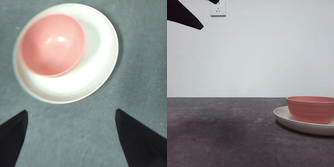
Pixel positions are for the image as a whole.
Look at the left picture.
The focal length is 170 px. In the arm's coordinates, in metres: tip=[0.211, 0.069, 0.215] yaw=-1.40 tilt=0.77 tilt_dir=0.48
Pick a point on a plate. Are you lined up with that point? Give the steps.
Plate: at (99, 62)
Going straight down, the gripper lands at: (102, 129)
Error right in the image: about 0.002 m
Error up in the image: about 0.122 m
Image right, in the arm's axes = (cos(yaw), sin(yaw)) = (cos(-1.40), sin(-1.40)) = (0.170, -0.985)
Image up, in the arm's axes = (-sin(yaw), cos(yaw)) = (0.985, 0.170)
Move = error right * image right + error up * image up = 0.002 * (0.170, -0.985) + 0.122 * (0.985, 0.170) = (0.121, 0.019) m
Goal = tip + move = (0.211, 0.069) + (0.121, 0.019) = (0.332, 0.088) m
Length of the move = sqrt(0.121^2 + 0.019^2) = 0.122 m
Lined up (within 0.02 m)? 0.122 >= 0.02, so no
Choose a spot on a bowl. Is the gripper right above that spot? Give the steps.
Bowl: at (52, 44)
Going straight down, the gripper lands at: (102, 129)
Error right in the image: about -0.095 m
Error up in the image: about 0.172 m
Image right, in the arm's axes = (cos(yaw), sin(yaw)) = (cos(-1.40), sin(-1.40)) = (0.170, -0.985)
Image up, in the arm's axes = (-sin(yaw), cos(yaw)) = (0.985, 0.170)
Move = error right * image right + error up * image up = -0.095 * (0.170, -0.985) + 0.172 * (0.985, 0.170) = (0.153, 0.123) m
Goal = tip + move = (0.211, 0.069) + (0.153, 0.123) = (0.364, 0.192) m
Length of the move = sqrt(0.153^2 + 0.123^2) = 0.196 m
Lined up (within 0.02 m)? 0.196 >= 0.02, so no
